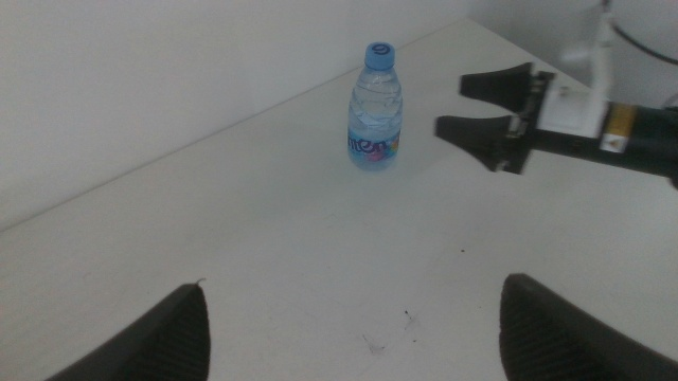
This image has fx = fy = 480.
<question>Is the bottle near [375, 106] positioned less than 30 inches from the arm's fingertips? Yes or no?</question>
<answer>Yes.</answer>
